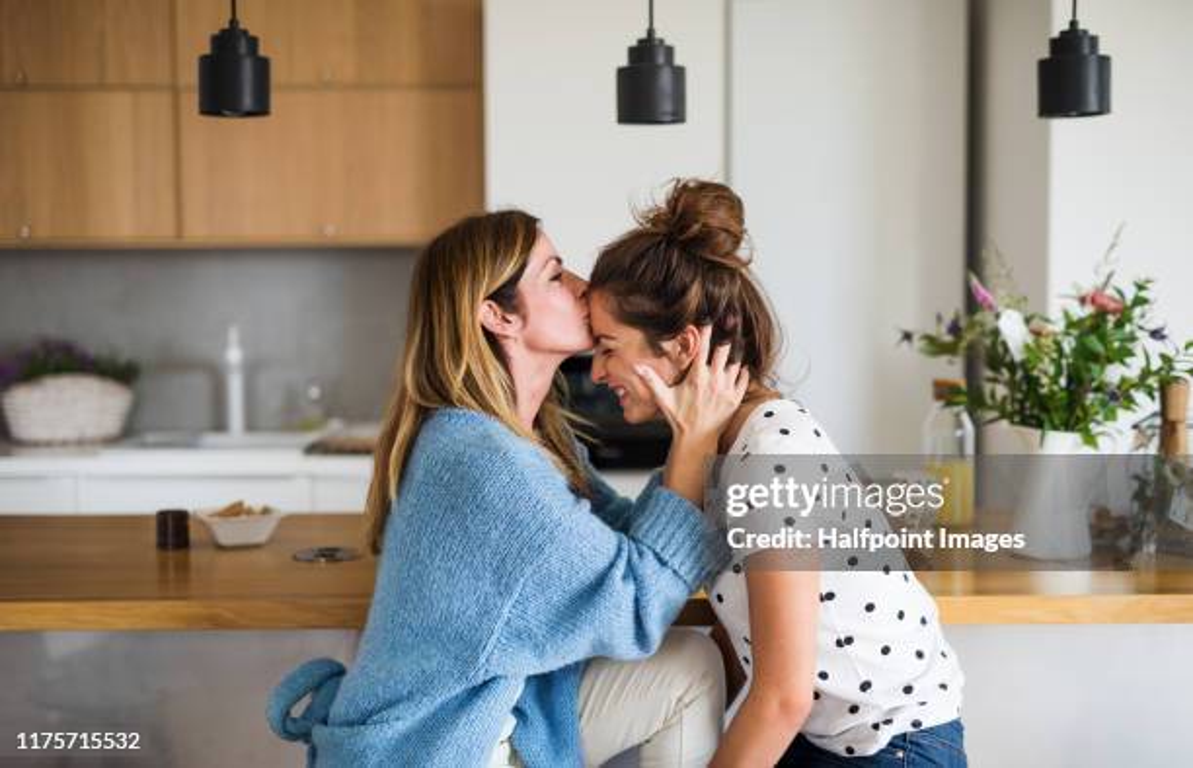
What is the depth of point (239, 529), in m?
2.545
